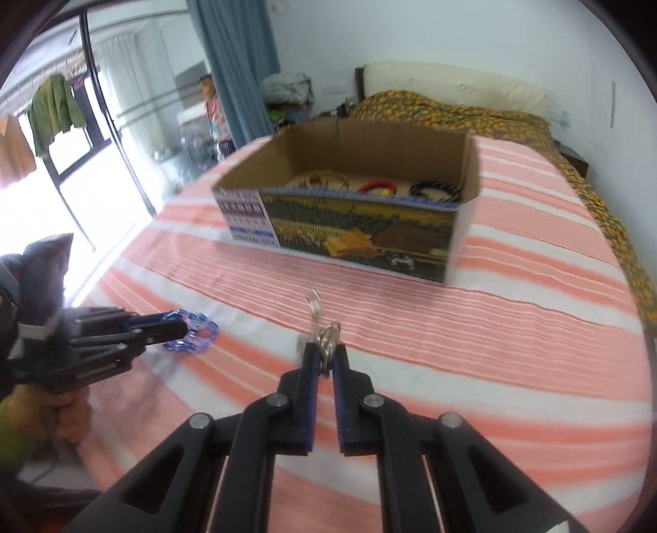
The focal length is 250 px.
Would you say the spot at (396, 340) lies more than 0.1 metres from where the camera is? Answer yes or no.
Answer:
yes
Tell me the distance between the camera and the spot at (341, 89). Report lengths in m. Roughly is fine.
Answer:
1.91
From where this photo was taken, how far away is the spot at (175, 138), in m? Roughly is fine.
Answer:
2.22
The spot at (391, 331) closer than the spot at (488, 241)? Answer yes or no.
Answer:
yes
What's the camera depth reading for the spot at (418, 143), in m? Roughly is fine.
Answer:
0.30
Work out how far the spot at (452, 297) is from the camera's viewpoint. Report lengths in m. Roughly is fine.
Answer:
0.21
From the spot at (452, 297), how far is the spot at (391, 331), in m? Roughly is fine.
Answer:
0.07
